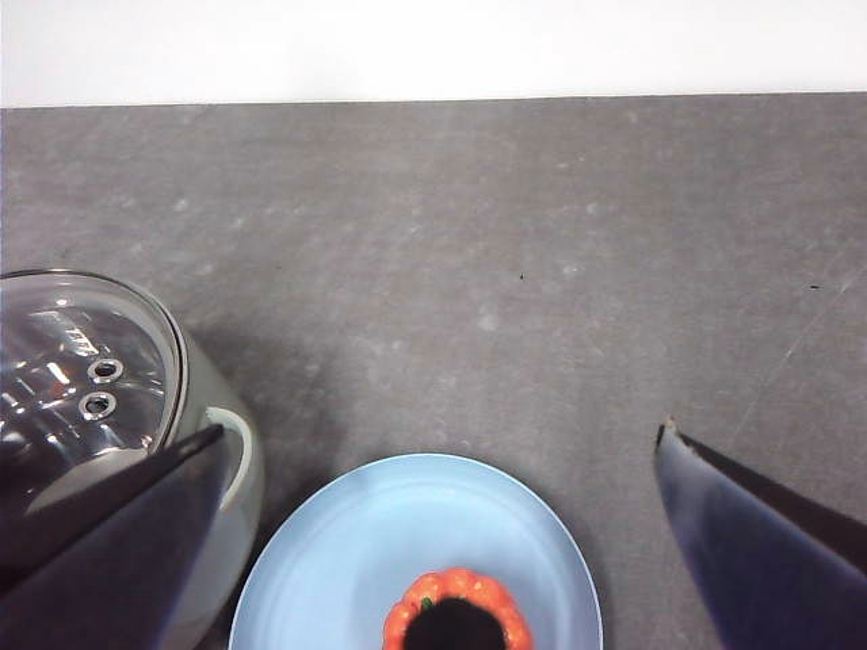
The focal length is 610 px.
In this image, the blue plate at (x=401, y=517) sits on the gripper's left.
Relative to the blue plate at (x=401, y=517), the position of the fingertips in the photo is higher.
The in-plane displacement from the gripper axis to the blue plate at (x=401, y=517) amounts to 2.6 centimeters to the left and 18.1 centimeters down.
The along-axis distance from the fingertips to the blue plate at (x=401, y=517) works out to 19.9 centimeters.
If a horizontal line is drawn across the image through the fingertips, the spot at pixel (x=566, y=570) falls below it.
